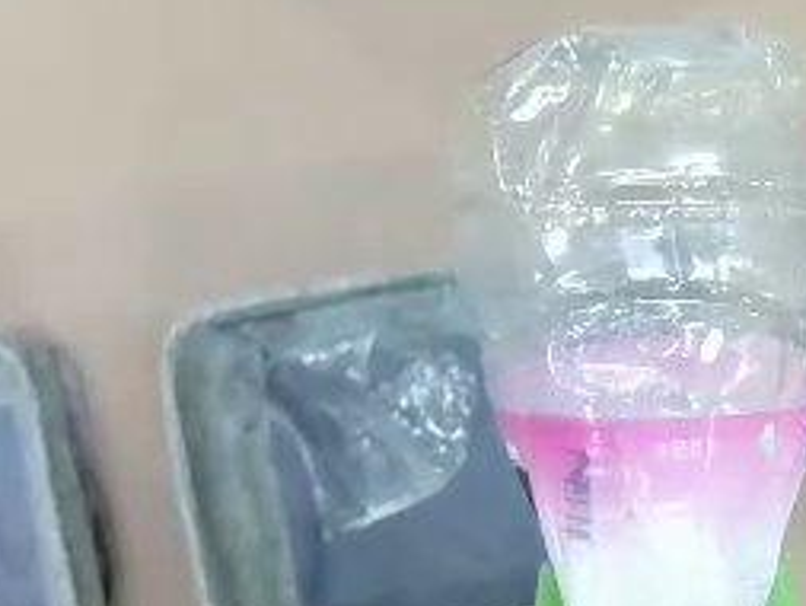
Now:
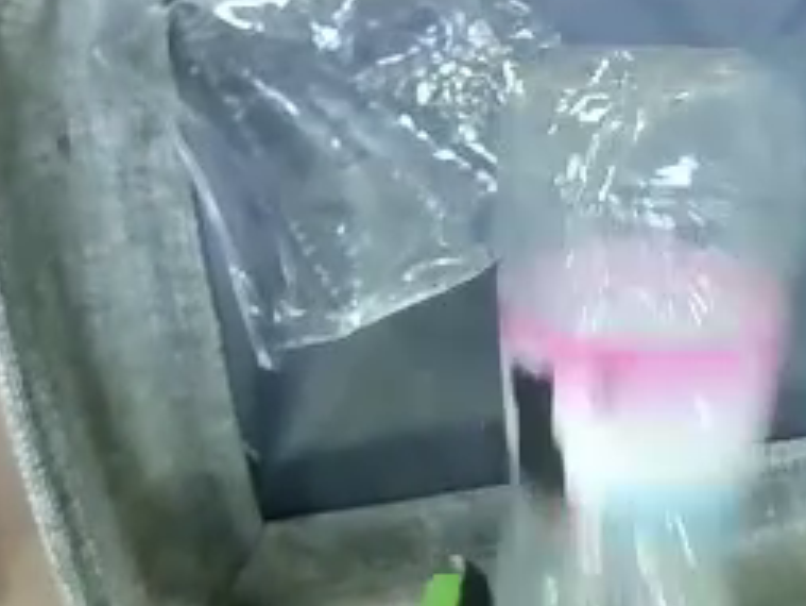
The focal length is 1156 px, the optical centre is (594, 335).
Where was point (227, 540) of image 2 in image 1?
out of view
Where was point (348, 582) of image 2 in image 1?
out of view
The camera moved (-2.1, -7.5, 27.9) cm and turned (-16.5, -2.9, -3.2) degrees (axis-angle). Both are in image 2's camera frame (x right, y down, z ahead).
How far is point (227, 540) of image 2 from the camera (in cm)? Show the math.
In image 1: out of view, so can't triangulate
Depth ≈ 34.7 cm
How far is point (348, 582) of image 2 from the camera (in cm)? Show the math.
In image 1: out of view, so can't triangulate
Depth ≈ 35.6 cm
